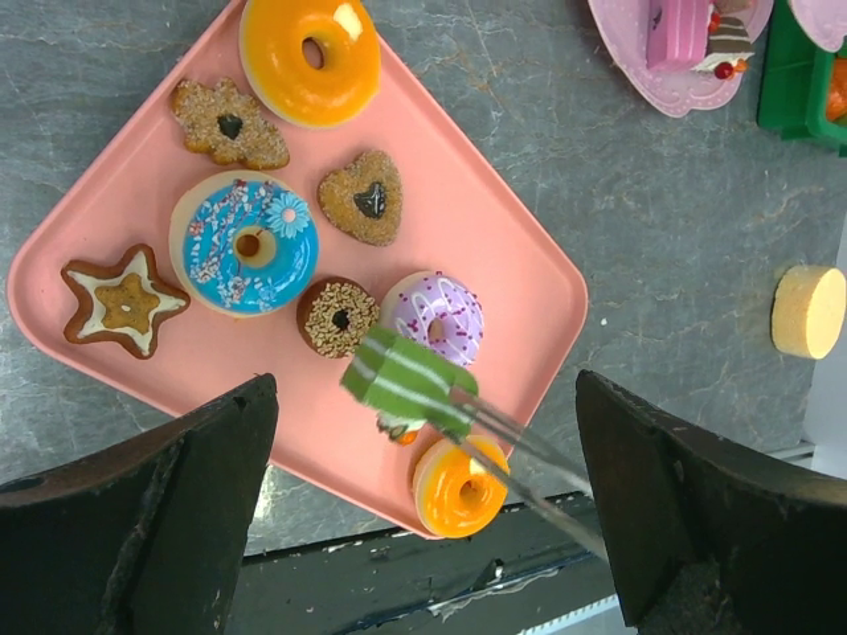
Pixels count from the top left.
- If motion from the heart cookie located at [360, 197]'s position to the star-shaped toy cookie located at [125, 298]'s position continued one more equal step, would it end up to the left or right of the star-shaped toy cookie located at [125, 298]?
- Left
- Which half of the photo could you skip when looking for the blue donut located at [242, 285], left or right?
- Right
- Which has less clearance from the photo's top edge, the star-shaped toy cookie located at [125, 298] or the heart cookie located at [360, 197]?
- The heart cookie
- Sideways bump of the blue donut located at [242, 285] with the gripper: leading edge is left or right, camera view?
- Left
